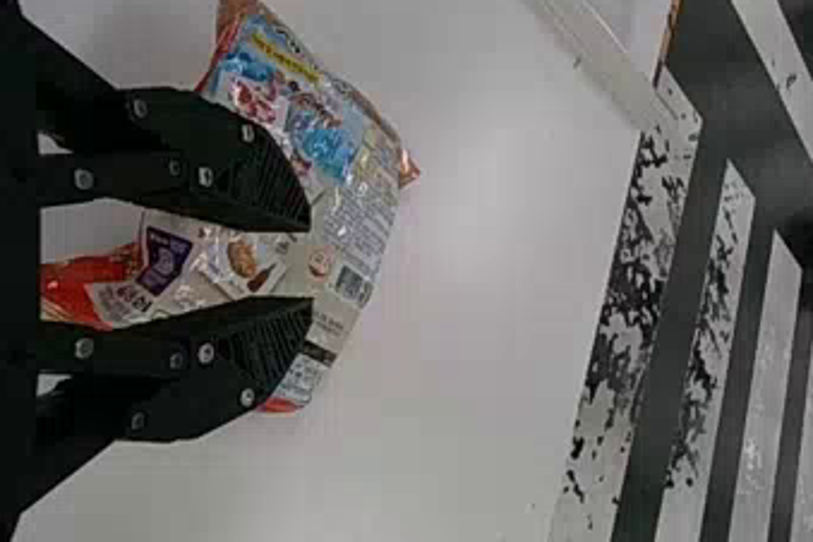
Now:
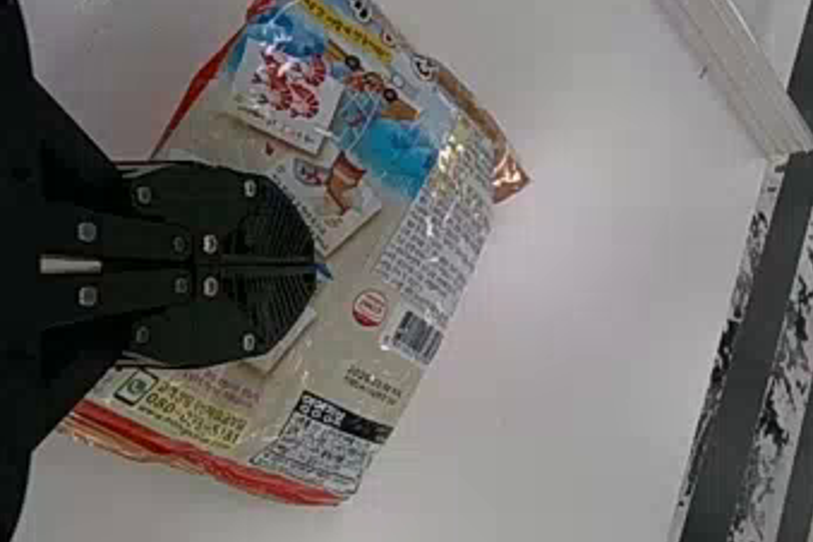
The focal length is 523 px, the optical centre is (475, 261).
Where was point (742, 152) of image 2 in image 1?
[617, 128]
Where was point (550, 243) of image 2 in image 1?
[453, 211]
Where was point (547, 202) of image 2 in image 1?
[449, 179]
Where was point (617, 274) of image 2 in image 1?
[513, 234]
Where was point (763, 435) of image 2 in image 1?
[693, 382]
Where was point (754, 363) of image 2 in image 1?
[680, 316]
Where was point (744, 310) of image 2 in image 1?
[668, 270]
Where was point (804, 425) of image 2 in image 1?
[729, 370]
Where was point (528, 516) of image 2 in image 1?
[452, 426]
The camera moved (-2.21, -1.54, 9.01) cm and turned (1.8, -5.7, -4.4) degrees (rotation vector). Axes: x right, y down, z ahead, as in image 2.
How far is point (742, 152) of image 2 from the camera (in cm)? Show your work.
Match in image 1: (617, 128)
Lens distortion: small
Without the rotation = (617, 128) rotated by (-1.8, 5.7, 4.4) degrees = (683, 155)
Shift in x = 683 - 742 = -59 px
Pixels from centre = 683 - 475 = 208 px
Depth = (focal length × move right - pixels from centre × move ahead) / shift = (523 × (-2.21) - 208 × 9.01) / (-59) = (-1155.83 - 1874.08) / (-59) = -3029.91 / (-59) = 51.4 cm
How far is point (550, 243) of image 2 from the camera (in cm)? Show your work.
Match in image 1: (453, 211)
Lens distortion: small
Without the rotation = (453, 211) rotated by (-1.8, 5.7, 4.4) degrees = (508, 228)
Shift in x = 508 - 550 = -42 px
Pixels from centre = 508 - 475 = 33 px
Depth = (focal length × move right - pixels from centre × move ahead) / shift = (523 × (-2.21) - 33 × 9.01) / (-42) = (-1155.83 - 297.33) / (-42) = -1453.16 / (-42) = 34.6 cm
